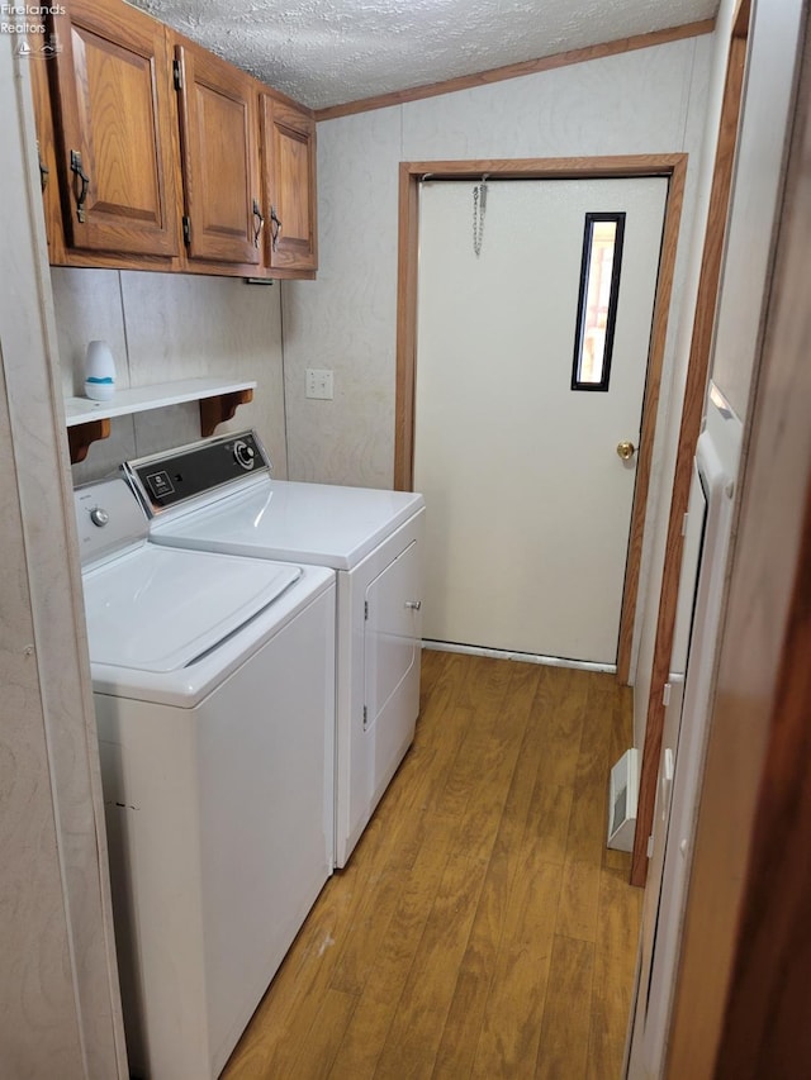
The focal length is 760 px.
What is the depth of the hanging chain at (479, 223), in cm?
291.1
